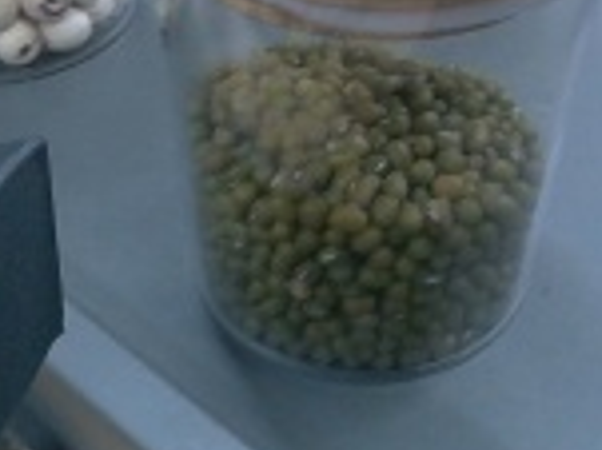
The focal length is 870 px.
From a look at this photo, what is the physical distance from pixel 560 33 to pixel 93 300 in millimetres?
109

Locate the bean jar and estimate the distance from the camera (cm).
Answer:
(376, 69), 12.2 cm

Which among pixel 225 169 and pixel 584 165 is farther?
pixel 584 165

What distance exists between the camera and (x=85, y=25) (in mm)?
234

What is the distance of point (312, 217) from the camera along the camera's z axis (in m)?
0.14

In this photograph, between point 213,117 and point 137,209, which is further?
point 137,209

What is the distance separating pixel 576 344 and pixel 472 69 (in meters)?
0.07

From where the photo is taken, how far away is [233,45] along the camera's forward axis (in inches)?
5.02

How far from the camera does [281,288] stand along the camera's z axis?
0.516 feet

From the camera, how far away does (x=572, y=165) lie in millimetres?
211

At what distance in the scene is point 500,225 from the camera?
14.9 centimetres

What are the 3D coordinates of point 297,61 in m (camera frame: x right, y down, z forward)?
(0.000, -0.024, 0.124)

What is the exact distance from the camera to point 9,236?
3.48 inches

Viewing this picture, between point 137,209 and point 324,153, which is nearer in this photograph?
point 324,153

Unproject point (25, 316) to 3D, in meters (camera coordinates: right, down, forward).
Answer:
(-0.029, 0.009, 0.093)

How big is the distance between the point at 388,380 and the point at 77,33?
0.13 metres

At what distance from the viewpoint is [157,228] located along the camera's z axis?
0.20 metres

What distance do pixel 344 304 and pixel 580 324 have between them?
0.178ft
